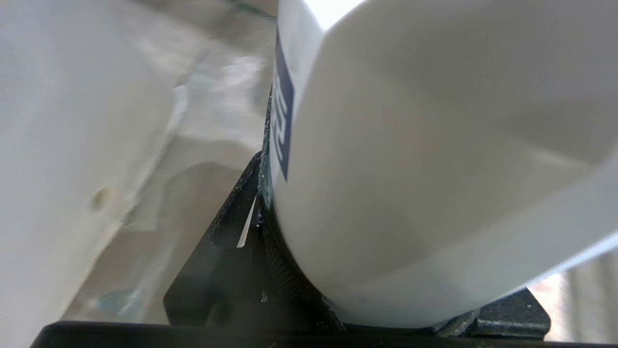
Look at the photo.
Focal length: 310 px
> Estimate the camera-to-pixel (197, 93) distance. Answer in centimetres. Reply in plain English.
33.2 cm.
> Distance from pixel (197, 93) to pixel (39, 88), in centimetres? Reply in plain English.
18.5 cm
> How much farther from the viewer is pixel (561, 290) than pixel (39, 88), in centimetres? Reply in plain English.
About 12.7 cm further away.
